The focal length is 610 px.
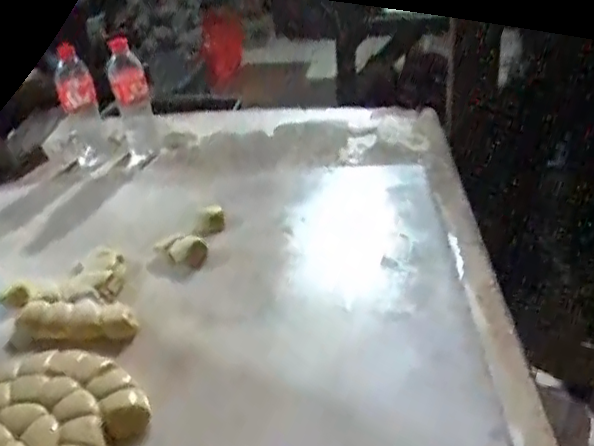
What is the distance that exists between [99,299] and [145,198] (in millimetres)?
400

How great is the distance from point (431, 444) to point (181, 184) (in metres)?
0.720

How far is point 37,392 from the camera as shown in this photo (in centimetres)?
66.2

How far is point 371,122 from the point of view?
131.3 cm

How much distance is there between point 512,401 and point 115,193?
31.47 inches

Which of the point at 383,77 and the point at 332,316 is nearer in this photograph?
the point at 332,316

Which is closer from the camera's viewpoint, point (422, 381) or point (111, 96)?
point (422, 381)

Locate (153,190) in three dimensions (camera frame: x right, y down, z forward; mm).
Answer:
(-279, -63, 1178)

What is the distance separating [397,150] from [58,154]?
652mm

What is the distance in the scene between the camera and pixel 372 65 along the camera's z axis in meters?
1.932

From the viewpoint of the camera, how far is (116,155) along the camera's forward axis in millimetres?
1173

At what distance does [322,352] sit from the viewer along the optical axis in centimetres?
77.7

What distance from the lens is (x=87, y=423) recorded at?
634 mm

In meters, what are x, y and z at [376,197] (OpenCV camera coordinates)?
(0.142, -0.045, 1.080)

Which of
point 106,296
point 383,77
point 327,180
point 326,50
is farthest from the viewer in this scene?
point 326,50

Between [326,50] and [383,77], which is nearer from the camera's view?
[383,77]

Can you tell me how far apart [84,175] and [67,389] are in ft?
2.017

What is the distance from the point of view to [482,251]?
85.5 cm

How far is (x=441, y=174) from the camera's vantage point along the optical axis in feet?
3.533

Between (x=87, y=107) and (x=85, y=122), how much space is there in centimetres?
3.1

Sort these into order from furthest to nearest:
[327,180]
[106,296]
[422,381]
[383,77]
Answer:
[383,77], [327,180], [106,296], [422,381]

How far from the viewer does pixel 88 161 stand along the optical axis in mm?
1180

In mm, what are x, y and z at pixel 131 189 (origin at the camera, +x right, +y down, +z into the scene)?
(-318, -64, 1162)
